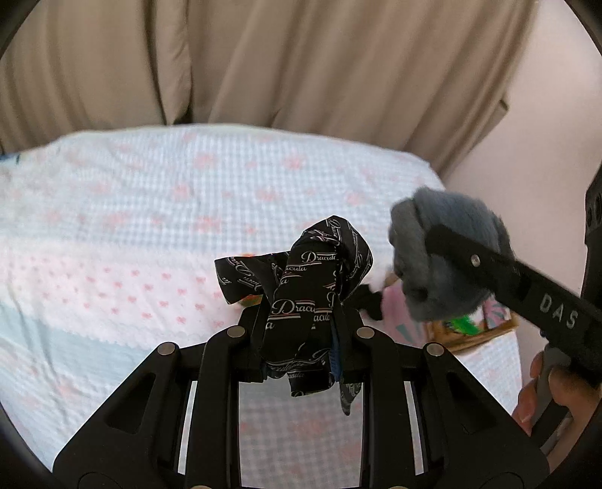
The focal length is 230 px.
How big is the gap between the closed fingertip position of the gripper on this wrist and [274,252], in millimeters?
287

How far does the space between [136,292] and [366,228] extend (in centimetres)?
46.7

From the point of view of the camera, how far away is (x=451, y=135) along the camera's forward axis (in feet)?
2.417

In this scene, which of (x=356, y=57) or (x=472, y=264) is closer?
(x=472, y=264)

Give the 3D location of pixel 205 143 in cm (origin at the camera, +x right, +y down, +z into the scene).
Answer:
(-21.5, -20.5, 46.8)

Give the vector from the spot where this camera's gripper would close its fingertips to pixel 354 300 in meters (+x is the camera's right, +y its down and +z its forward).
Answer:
(0.094, 0.080, 0.252)

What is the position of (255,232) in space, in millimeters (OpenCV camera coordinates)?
(-84, -2, 425)

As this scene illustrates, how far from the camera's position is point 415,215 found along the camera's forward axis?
0.140 m

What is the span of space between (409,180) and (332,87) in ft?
1.178

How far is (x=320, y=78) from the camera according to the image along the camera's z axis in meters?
0.547

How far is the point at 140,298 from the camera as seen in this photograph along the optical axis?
0.298 m

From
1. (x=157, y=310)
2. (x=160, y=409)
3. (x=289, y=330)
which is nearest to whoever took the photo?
(x=160, y=409)

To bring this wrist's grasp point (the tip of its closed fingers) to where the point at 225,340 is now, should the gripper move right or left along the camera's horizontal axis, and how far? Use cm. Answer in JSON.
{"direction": "left", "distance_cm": 2.7}

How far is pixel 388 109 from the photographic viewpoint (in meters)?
0.653

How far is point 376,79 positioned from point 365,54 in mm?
87

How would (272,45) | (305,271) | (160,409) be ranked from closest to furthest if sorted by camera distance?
(160,409) < (305,271) < (272,45)

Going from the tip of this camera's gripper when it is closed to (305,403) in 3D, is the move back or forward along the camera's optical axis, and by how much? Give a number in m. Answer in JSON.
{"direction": "forward", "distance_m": 0.149}

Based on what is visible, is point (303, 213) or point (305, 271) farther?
point (303, 213)

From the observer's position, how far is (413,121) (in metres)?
0.688

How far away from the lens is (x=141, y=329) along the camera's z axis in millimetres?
272

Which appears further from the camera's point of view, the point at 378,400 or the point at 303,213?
the point at 303,213

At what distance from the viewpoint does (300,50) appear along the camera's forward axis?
0.502m

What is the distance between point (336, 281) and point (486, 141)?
0.961 meters

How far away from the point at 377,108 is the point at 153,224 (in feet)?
2.280

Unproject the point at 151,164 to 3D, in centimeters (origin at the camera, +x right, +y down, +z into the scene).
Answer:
(-34.4, -16.0, 44.0)

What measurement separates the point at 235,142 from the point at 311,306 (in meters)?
0.488

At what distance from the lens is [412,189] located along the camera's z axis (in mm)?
616
